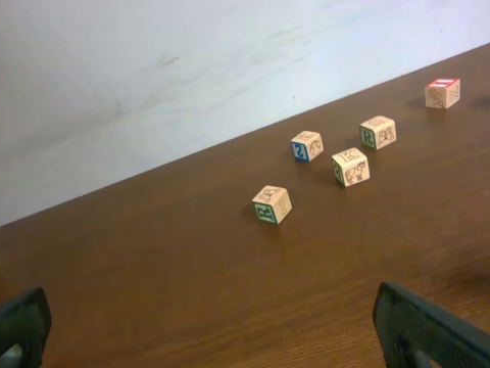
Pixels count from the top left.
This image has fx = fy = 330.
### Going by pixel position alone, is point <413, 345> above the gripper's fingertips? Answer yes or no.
No.

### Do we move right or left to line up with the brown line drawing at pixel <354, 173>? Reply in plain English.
In this image, the brown line drawing at pixel <354, 173> sits on the gripper's right.

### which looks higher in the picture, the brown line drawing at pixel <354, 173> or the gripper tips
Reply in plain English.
In the picture, the brown line drawing at pixel <354, 173> appears higher than the gripper tips.

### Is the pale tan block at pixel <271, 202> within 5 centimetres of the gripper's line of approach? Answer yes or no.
no

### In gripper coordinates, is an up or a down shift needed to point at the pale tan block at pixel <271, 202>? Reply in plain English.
In the gripper frame, pointing straight at the pale tan block at pixel <271, 202> requires the gripper to move down.

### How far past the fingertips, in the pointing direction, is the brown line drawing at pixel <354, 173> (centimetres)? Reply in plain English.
Along the gripper's pointing direction, the brown line drawing at pixel <354, 173> lies ahead of the fingertips by 27.7 centimetres.

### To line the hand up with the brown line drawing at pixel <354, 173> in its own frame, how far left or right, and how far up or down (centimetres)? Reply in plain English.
The in-plane displacement from the gripper axis to the brown line drawing at pixel <354, 173> amounts to 16.1 centimetres to the right and 8.3 centimetres down.

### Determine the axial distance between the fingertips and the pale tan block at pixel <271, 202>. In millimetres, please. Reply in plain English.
Measured along the approach axis, the fingertips are short of the pale tan block at pixel <271, 202> by 250 millimetres.

